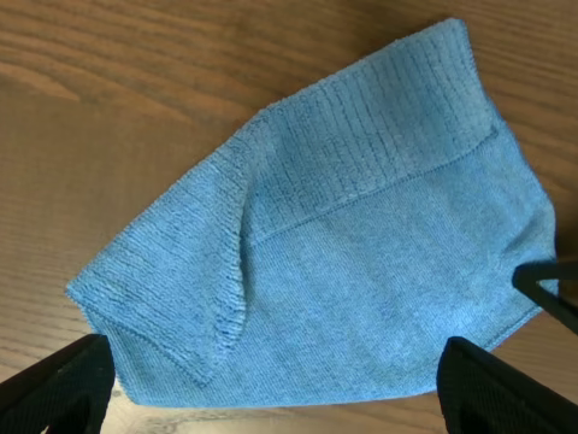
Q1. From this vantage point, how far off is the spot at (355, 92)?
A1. 26.6 cm

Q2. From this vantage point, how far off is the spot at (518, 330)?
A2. 28.1 cm

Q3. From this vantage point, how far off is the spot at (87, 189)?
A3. 24.9 cm

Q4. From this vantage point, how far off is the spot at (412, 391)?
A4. 26.8 cm

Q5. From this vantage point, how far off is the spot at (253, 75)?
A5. 26.5 cm

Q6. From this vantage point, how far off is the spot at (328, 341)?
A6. 26.1 cm

